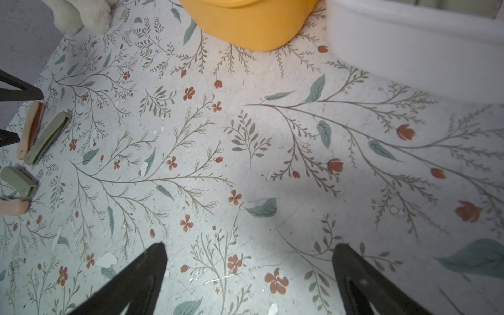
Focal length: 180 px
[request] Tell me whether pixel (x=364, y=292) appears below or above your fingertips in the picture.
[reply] Pixel (x=364, y=292) appears below the fingertips in the picture.
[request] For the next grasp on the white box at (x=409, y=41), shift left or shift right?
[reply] right
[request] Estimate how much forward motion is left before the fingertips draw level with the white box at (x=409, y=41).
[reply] Still 0.051 m.
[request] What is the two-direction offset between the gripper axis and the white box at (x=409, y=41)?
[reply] Shift 0.088 m to the right and 0.096 m up.
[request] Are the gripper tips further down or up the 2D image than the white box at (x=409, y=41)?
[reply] In the 2D image, the gripper tips appear further down.
